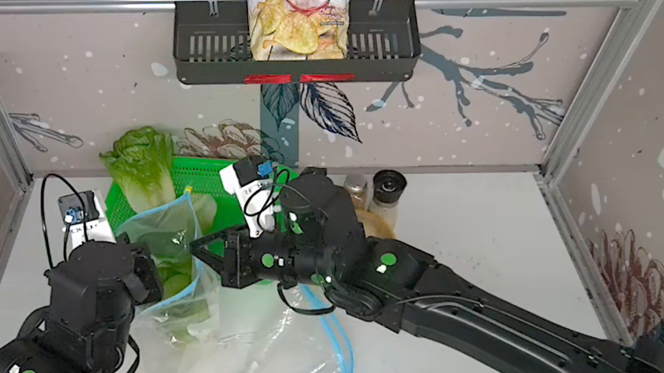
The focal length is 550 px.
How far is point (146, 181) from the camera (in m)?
1.043
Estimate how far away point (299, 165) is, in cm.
127.7
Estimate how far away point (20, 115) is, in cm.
117.6
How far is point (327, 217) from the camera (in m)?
0.527
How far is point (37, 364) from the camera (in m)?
0.473
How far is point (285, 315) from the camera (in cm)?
92.4
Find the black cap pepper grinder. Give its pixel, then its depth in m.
(390, 184), 1.054 m
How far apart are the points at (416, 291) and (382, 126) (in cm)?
76.1
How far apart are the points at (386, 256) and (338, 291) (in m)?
0.060
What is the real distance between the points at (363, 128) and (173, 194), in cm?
44.4
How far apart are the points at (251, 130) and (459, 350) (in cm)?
80.4
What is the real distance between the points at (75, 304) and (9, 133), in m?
0.849
